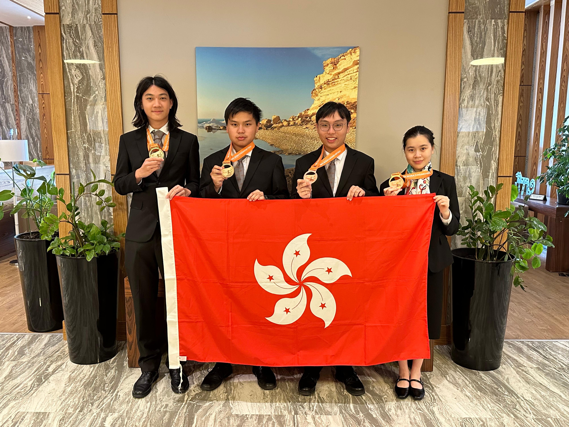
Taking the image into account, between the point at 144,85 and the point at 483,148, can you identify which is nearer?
the point at 144,85

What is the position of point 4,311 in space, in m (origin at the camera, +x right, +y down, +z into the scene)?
(-2.40, 0.84, 3.44)

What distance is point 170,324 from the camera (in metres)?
2.20

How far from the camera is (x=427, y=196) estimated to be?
6.94 feet

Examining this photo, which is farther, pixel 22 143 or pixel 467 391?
pixel 22 143

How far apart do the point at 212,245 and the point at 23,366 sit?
157cm

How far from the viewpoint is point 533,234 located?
7.82 feet

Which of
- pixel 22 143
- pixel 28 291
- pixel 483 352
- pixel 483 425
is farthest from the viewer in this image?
pixel 22 143

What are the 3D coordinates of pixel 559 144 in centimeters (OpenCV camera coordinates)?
(306, -77, 446)

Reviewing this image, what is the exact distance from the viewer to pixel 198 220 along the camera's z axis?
214 cm

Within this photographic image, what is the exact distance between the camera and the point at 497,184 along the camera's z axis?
2645 millimetres

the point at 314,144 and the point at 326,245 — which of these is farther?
the point at 314,144

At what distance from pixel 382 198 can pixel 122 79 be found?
192cm

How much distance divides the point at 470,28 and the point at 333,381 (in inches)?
96.4

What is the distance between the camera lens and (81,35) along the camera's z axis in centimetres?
270

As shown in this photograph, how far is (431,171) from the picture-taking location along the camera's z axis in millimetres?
2207

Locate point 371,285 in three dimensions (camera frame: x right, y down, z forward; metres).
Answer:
(0.47, 0.39, 2.16)

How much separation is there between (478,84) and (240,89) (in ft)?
5.32

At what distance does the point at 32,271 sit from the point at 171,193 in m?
1.64

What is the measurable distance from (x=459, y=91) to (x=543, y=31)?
4.23 metres

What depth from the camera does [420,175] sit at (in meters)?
2.18

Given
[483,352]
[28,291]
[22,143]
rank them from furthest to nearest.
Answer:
1. [22,143]
2. [28,291]
3. [483,352]

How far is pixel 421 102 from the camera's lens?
108 inches
